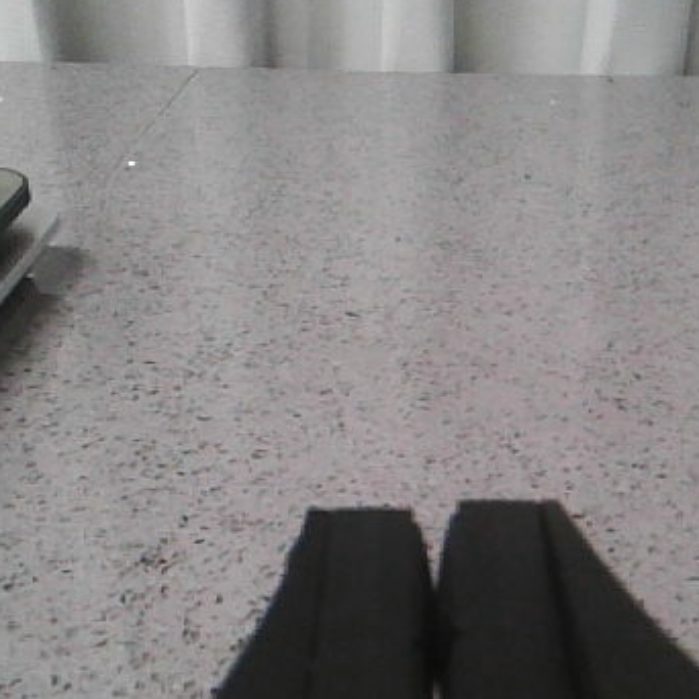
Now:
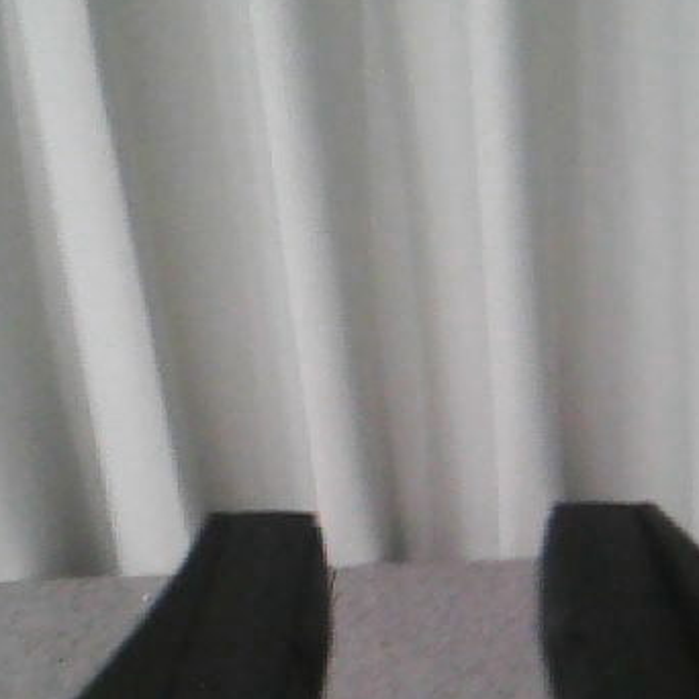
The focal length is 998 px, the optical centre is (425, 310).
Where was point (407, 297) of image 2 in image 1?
out of view
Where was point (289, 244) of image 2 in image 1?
out of view
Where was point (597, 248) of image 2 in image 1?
out of view
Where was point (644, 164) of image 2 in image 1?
out of view
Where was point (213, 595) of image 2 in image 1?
on the gripper
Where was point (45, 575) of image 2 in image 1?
out of view
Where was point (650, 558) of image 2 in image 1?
on the gripper
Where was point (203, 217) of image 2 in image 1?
out of view
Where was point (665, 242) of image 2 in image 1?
out of view
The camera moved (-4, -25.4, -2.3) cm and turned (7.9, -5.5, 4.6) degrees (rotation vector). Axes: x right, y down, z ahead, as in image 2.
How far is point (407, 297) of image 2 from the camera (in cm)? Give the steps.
Same point in image 1: out of view, so can't triangulate
Estimated depth ≈ 68.4 cm
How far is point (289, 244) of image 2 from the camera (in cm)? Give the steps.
Same point in image 1: out of view, so can't triangulate
Estimated depth ≈ 66.1 cm
